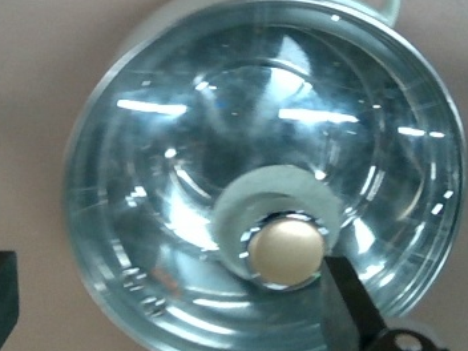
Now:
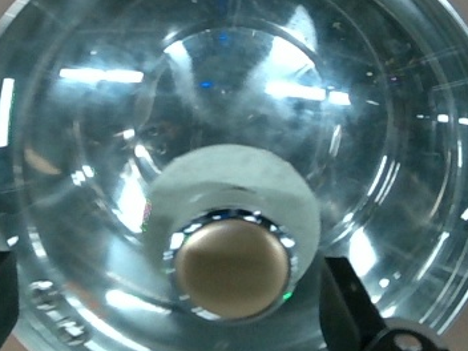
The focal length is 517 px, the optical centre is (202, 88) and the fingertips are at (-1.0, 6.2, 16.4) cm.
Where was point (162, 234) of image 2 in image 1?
[231, 231]
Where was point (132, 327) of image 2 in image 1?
[198, 301]
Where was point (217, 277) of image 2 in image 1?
[279, 258]
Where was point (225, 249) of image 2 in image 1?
[283, 238]
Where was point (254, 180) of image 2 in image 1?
[295, 189]
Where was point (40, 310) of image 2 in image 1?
[131, 291]
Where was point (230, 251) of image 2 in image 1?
[287, 240]
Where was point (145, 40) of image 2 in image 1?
[184, 80]
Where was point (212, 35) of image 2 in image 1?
[236, 72]
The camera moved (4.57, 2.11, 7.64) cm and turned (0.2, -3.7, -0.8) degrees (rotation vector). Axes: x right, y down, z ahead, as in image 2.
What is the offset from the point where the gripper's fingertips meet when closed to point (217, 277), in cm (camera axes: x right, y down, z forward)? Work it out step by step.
Match in image 1: (279, 258)
Lens distortion: small
Corrected for the turn = (279, 258) rotated by (-0.2, 3.7, 0.8) degrees = (311, 263)
Disparity in x = 311 − 217 = 94 px
Pixels from centre = 311 − 202 = 109 px
Depth = (focal length × move right − pixels from centre × move ahead) / disparity = (517 × 4.57 − 109 × 7.64) / 94 = (2362.69 − 832.76) / 94 = 1529.93 / 94 = 16.3 cm
Right of the camera = (x − centre x) × depth / focal length = (217 − 202) × 16.3 / 517 = 0.5 cm
Down from the camera = (y − centre y) × depth / focal length = (277 − 88) × 16.3 / 517 = 6.0 cm
Offset = (right, down, depth) − fingertips = (0.5, 6.0, 16.3) − (-1.0, 6.2, 16.4) = (1.5, -0.2, -0.1) cm
Would the fingertips close on that exact spot? yes
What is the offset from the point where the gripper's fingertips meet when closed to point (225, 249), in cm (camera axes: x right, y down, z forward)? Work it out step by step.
Match in image 1: (283, 238)
Lens distortion: small
Corrected for the turn = (283, 238) rotated by (-0.2, 3.7, 0.8) degrees = (316, 243)
Disparity in x = 316 − 225 = 91 px
Pixels from centre = 316 − 202 = 114 px
Depth = (focal length × move right − pixels from centre × move ahead) / disparity = (517 × 4.57 − 114 × 7.64) / 91 = (2362.69 − 870.96) / 91 = 1491.73 / 91 = 16.4 cm
Right of the camera = (x − centre x) × depth / focal length = (225 − 202) × 16.4 / 517 = 0.7 cm
Down from the camera = (y − centre y) × depth / focal length = (249 − 88) × 16.4 / 517 = 5.1 cm
Offset = (right, down, depth) − fingertips = (0.7, 5.1, 16.4) − (-1.0, 6.2, 16.4) = (1.7, -1.1, 0.0) cm
Would the fingertips close on that exact spot? maybe
